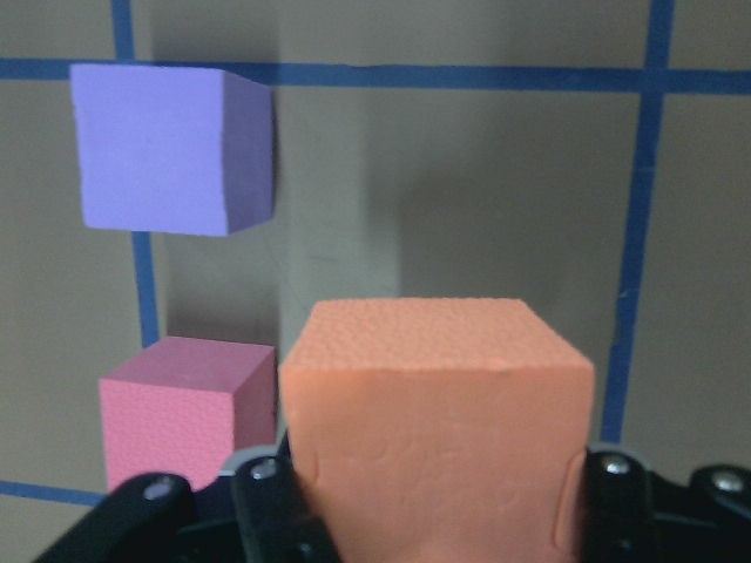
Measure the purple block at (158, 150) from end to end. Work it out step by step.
True size ≈ 7.9 cm
Edges: (79, 150), (271, 150)
Apparent size = 271 - 79 = 192 px
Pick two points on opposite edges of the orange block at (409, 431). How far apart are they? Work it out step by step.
True size ≈ 5.7 cm
Edges: (289, 431), (587, 431)
Apparent size = 587 - 289 = 298 px
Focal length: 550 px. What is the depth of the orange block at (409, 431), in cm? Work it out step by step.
Depth = focal length × true size / apparent size = 550 × 5.7 / 298 = 10.5 cm
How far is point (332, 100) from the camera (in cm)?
25.3
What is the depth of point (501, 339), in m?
0.116
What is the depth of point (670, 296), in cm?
25.5
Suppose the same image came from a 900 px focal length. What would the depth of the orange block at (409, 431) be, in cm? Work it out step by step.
Depth = focal length × true size / apparent size = 900 × 5.7 / 298 = 17.2 cm
